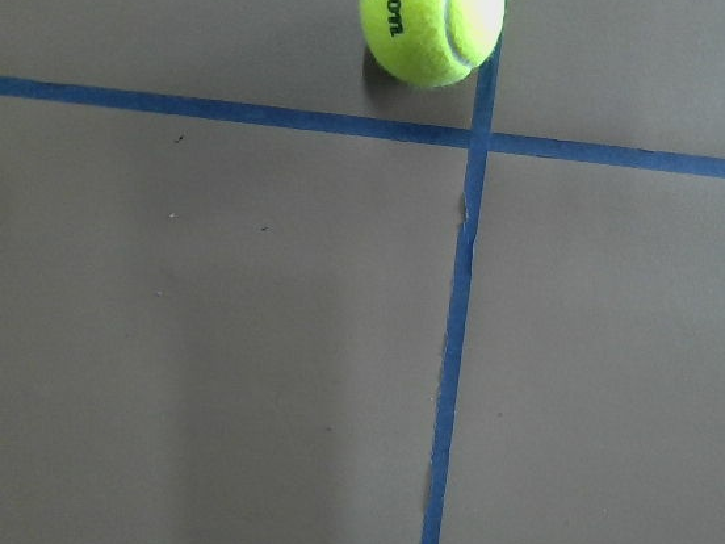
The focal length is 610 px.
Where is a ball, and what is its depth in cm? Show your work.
Position in the image: (434, 13)
Opposite edges: (361, 24), (502, 24)
Span in pixels = 502 - 361 = 141 px
True span: about 6.3 cm
Distance from the camera = focal length * true span / span in pixels = 610 * 6.3 / 141 = 27.3 cm
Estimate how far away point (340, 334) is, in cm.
33.2
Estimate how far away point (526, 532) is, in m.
0.34
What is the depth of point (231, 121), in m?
0.32
